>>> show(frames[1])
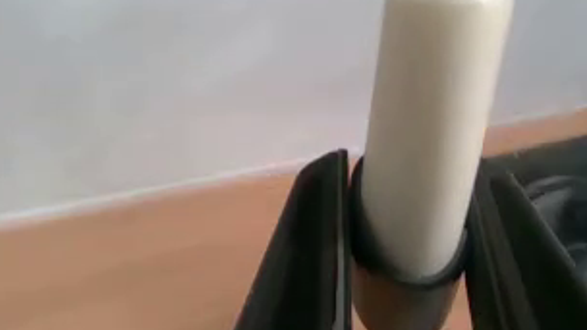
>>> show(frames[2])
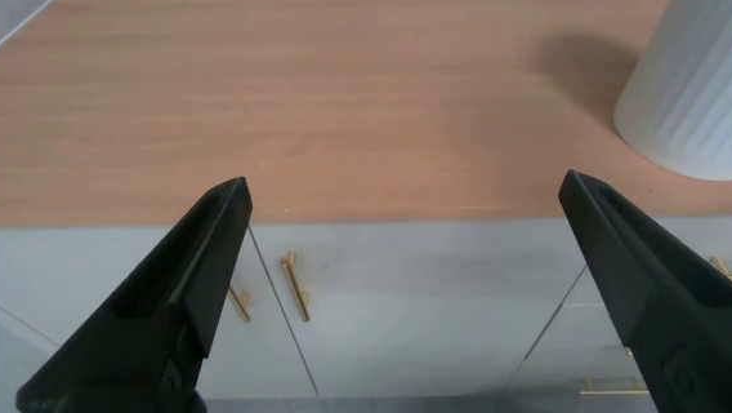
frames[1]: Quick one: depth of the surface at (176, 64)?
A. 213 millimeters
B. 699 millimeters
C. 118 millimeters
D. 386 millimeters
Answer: B.
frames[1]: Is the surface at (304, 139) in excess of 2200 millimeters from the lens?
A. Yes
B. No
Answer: B.
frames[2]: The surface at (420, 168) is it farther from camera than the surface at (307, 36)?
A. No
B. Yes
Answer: A.
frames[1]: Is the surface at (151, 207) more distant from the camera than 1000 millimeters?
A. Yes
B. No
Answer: B.
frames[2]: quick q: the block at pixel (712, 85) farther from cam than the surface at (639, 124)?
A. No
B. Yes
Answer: A.
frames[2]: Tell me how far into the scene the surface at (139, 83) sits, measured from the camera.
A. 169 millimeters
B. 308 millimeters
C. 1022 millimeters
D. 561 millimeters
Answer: D.
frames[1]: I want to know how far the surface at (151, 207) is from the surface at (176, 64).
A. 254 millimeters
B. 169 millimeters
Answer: B.
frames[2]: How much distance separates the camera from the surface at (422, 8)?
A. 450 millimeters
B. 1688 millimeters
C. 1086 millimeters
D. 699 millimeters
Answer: D.
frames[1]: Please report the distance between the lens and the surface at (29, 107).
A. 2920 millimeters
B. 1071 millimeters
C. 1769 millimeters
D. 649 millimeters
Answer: D.
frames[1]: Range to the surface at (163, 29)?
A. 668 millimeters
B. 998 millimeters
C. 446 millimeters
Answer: A.
